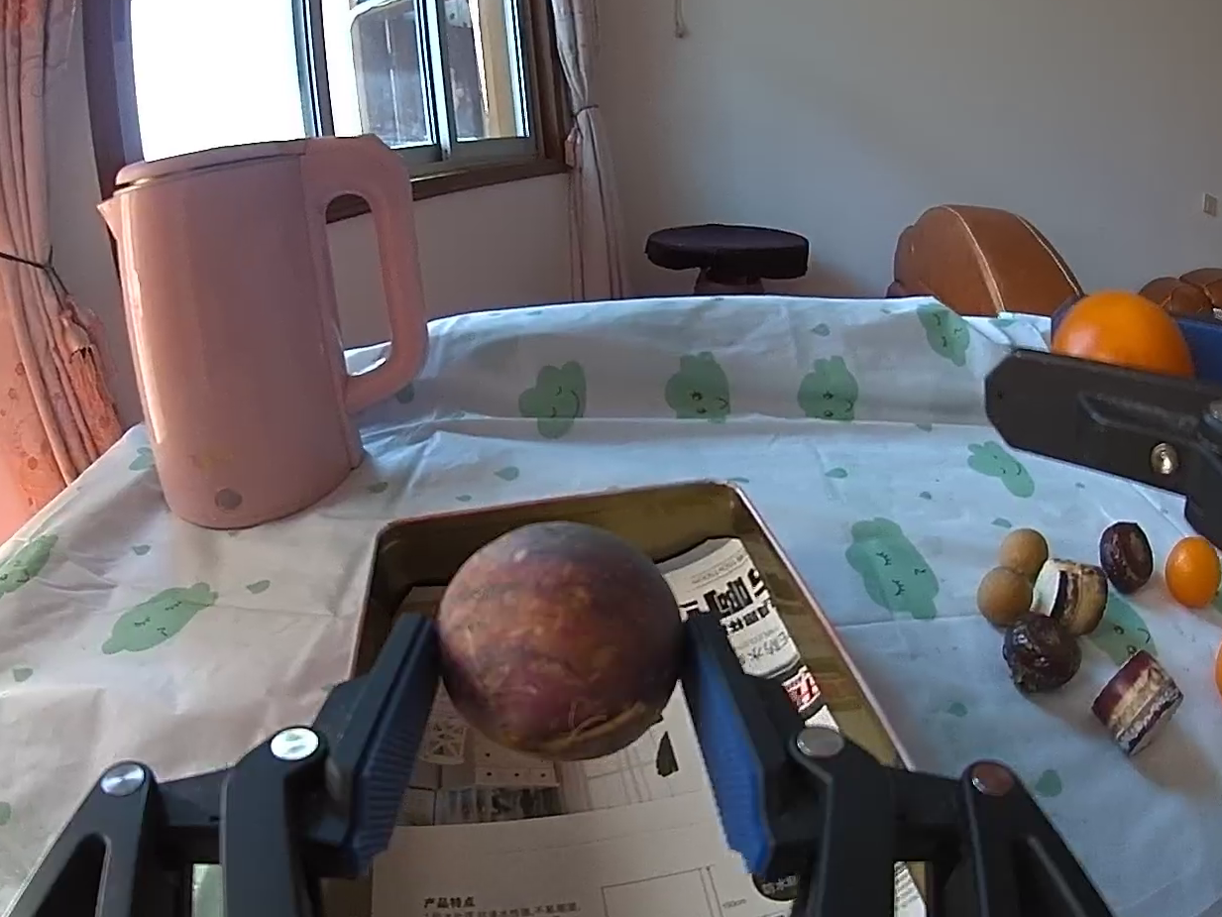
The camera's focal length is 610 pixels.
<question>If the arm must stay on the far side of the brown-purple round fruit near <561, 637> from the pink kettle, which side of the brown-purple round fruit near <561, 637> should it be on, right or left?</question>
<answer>right</answer>
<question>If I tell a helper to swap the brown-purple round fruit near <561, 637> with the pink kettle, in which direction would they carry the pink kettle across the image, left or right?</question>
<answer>right</answer>
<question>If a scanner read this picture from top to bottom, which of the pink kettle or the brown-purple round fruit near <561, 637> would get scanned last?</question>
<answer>the brown-purple round fruit</answer>
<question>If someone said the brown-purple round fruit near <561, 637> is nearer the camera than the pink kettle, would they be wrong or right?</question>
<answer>right</answer>
